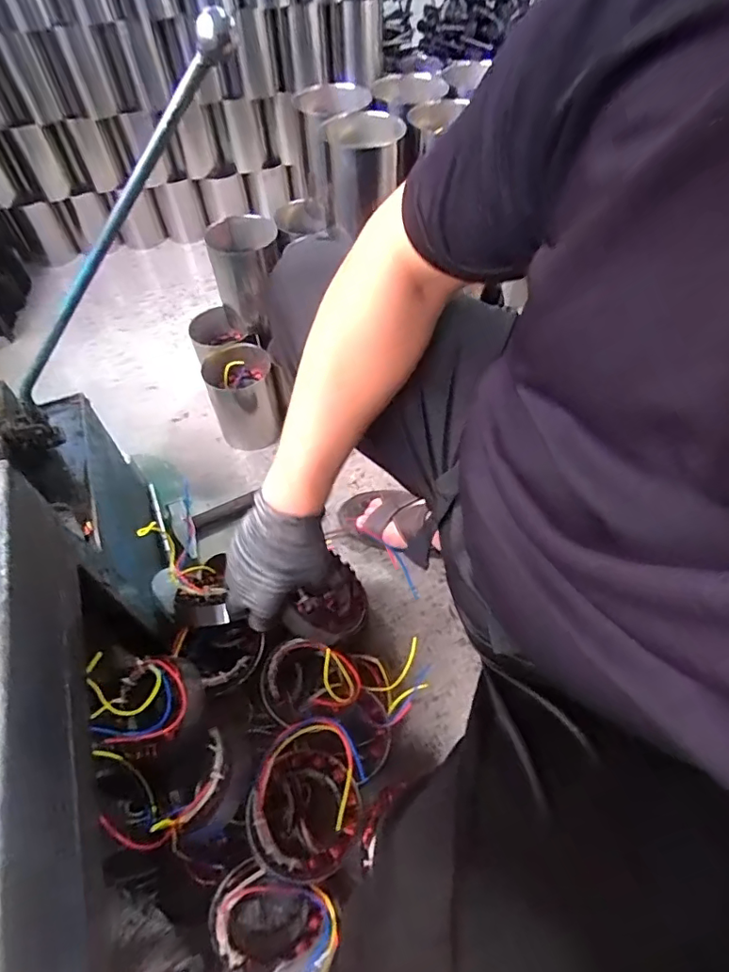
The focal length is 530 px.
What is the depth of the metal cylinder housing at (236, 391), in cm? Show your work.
Endpoints: (228, 346), (263, 449)
Physical size ≈ 20.6 cm
Size in the image = √((263 − 228)² + (449 − 346)²) = 109 px
Depth = focal length × physical size ÷ size in the image = 530 × 20.6 ÷ 109 = 100.2 cm
